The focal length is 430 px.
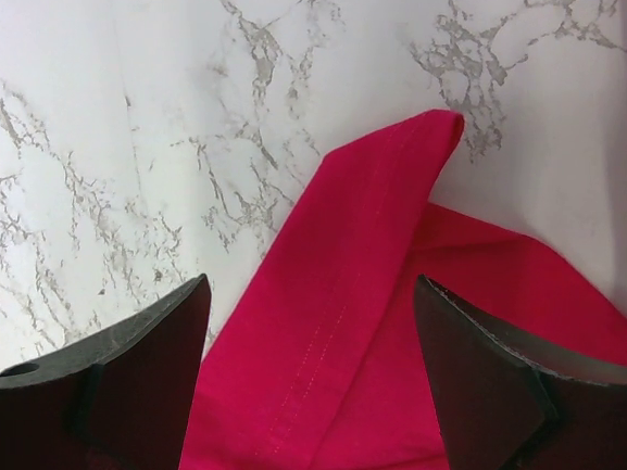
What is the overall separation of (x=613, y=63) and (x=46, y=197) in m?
0.26

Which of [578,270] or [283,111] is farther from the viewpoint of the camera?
[283,111]

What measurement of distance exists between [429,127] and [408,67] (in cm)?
2.7

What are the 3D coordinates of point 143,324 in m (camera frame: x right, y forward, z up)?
(-0.041, 0.103, -0.021)

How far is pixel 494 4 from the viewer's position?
0.14m

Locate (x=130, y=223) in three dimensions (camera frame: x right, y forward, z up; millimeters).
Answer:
(-88, 206, 6)

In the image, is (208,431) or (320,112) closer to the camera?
(320,112)

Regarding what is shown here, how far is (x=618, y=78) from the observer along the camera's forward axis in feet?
0.44

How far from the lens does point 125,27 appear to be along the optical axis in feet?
0.63

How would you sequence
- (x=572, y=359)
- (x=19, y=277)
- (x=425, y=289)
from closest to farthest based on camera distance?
(x=572, y=359), (x=425, y=289), (x=19, y=277)

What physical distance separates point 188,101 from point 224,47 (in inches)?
1.11

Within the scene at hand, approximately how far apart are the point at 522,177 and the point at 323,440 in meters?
0.13

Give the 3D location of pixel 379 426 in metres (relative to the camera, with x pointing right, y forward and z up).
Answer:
(0.027, 0.174, -0.078)

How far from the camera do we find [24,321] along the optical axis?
0.24m

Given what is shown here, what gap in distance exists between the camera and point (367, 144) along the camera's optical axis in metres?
0.16

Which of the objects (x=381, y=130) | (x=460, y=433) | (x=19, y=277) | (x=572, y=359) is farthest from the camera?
(x=19, y=277)

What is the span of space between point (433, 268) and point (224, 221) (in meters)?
0.09

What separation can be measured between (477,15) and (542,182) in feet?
0.21

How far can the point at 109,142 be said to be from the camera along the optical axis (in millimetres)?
204

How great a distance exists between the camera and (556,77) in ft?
0.46

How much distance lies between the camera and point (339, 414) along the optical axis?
0.584 feet

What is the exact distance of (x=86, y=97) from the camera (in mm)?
205

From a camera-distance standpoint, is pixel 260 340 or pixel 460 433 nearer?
pixel 460 433
